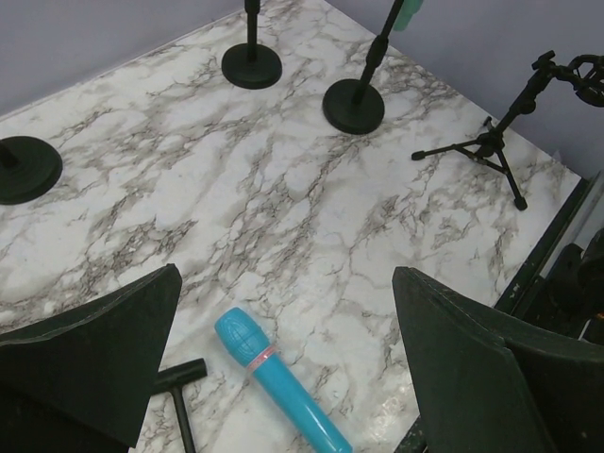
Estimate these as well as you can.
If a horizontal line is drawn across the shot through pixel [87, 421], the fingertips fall above it.
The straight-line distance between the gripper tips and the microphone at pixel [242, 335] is 28.2 cm.
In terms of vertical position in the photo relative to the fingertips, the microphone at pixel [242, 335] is further down.
